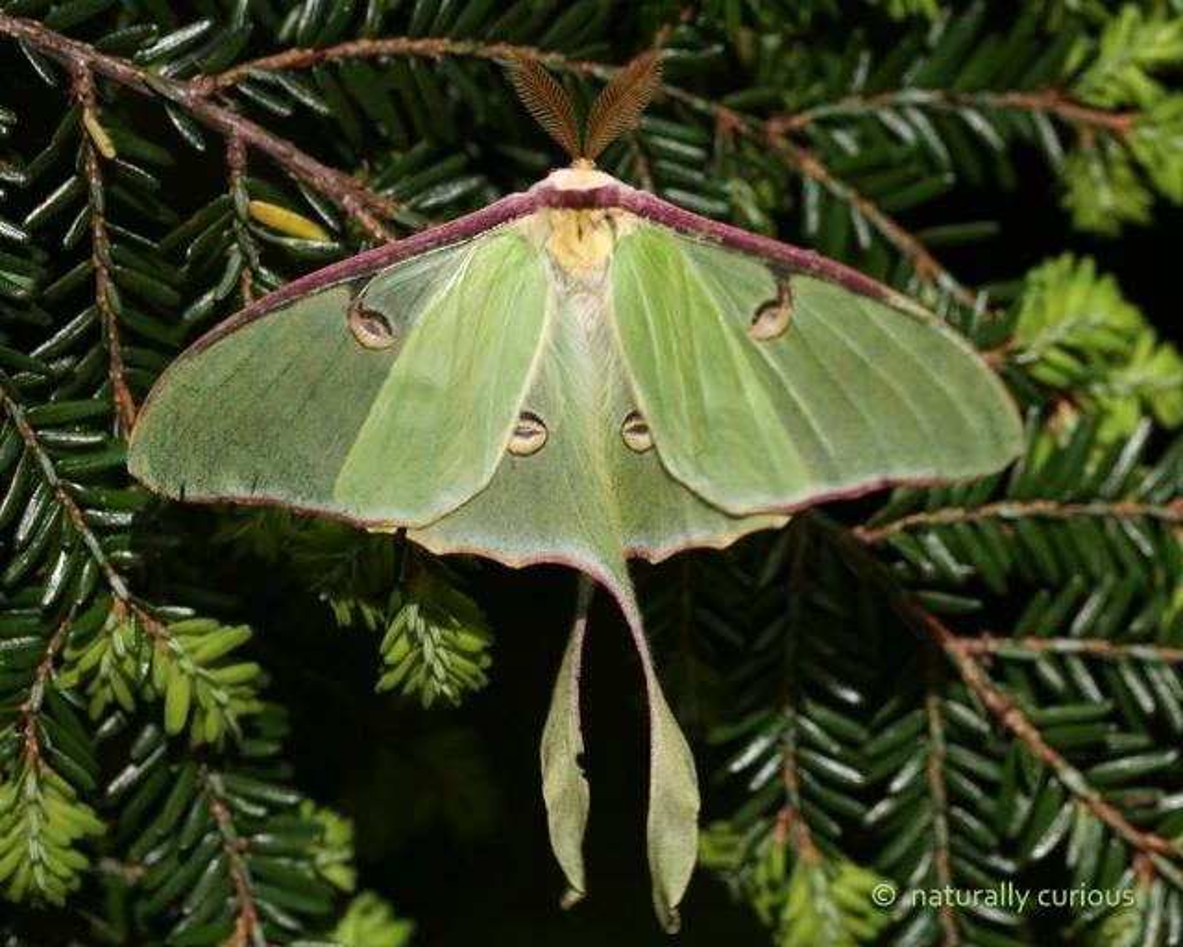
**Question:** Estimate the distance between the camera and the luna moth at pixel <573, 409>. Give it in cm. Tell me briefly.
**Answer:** It's 21.1 cm away.

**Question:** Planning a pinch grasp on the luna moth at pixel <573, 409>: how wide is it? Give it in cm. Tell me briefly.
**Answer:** The luna moth at pixel <573, 409>: about 9.3 cm.

